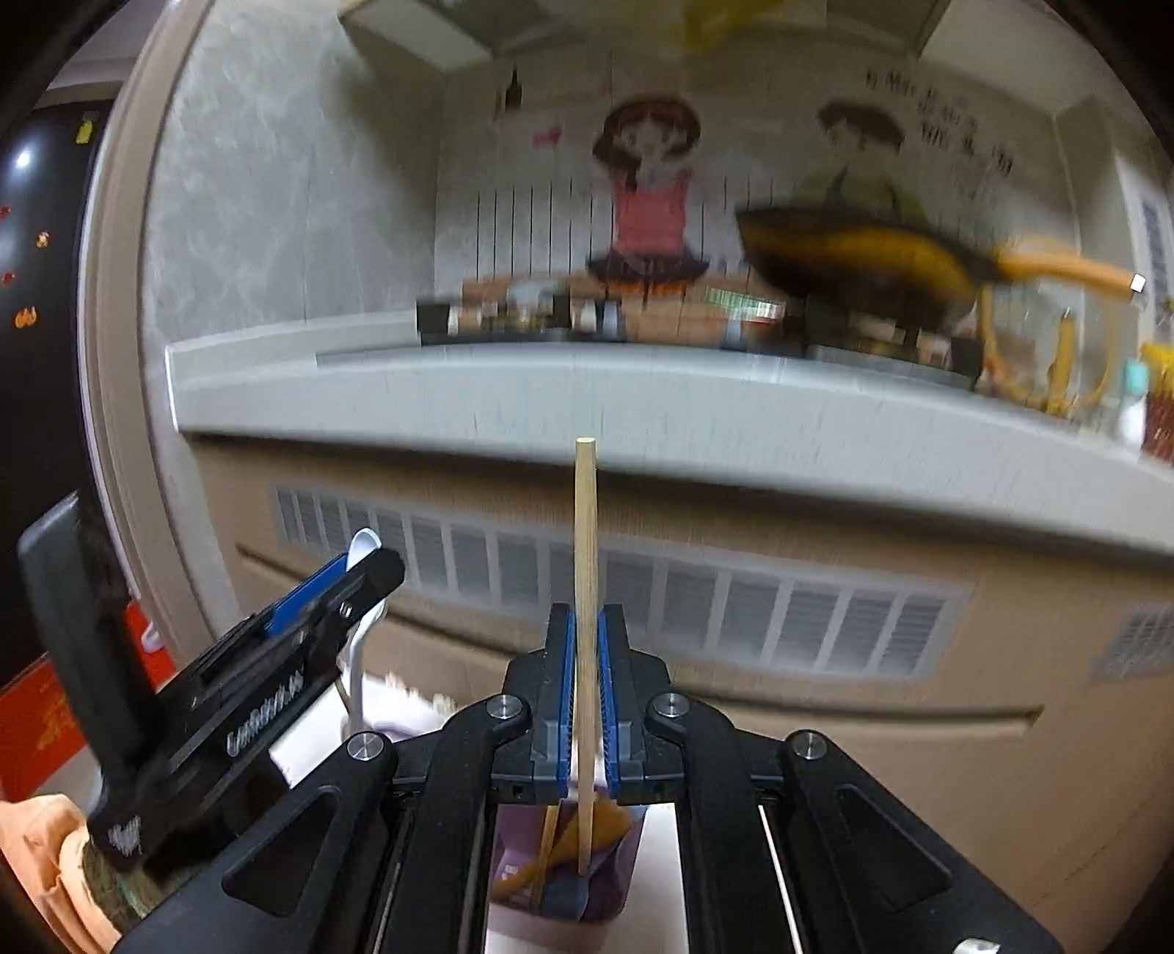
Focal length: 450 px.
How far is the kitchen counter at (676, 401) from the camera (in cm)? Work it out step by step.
True size ≈ 6.1 cm
Edge pixels: (667, 477), (684, 348)
Size in the image = √((684 - 667)² + (477 - 348)²) = 130 px
Depth = focal length × true size / size in the image = 450 × 6.1 / 130 = 21.1 cm
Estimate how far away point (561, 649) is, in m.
0.10
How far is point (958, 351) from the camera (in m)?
0.32
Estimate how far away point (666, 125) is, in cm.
58.4
